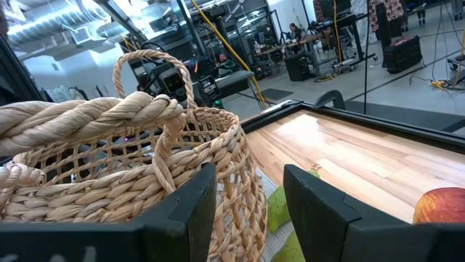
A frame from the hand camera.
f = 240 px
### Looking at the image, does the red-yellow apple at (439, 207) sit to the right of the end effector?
Yes.

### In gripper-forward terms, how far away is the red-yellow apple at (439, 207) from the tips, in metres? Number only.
0.072

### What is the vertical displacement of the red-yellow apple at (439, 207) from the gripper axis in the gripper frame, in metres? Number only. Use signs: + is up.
-0.077

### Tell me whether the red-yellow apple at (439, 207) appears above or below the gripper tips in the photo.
Below.

